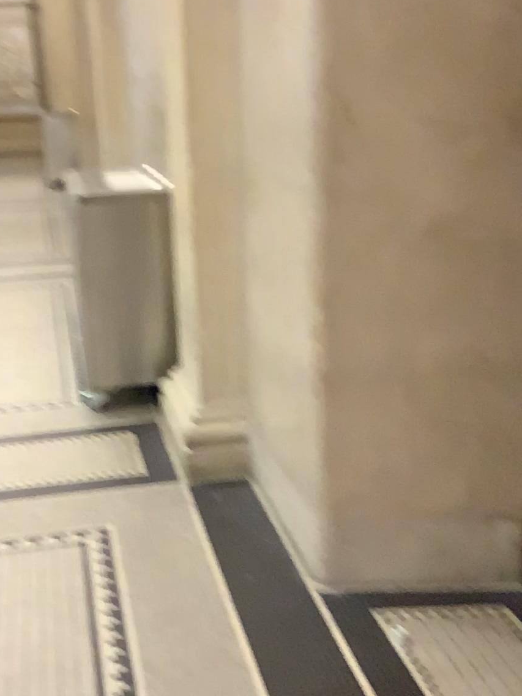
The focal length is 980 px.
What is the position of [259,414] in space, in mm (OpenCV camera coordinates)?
(-6, 233, 3438)

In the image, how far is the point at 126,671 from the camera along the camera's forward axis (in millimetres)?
2541

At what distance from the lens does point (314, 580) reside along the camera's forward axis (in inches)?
117

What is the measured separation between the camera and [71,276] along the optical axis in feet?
14.3

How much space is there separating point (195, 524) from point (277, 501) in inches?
12.0

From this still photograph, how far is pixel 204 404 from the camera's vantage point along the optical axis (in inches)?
152

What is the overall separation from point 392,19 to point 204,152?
129cm

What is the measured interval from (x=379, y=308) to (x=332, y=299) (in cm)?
13

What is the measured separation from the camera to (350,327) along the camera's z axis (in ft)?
8.93

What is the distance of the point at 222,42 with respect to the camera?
11.2 feet

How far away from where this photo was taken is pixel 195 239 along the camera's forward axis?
3.85 m

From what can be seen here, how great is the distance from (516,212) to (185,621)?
146cm

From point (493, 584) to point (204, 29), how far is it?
2156 millimetres

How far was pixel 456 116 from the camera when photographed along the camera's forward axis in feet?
8.45

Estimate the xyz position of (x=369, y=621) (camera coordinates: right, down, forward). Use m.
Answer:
(0.31, 0.77, 2.77)

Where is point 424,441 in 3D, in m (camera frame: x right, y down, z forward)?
(0.47, 0.27, 2.83)

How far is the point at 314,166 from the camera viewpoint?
2637mm
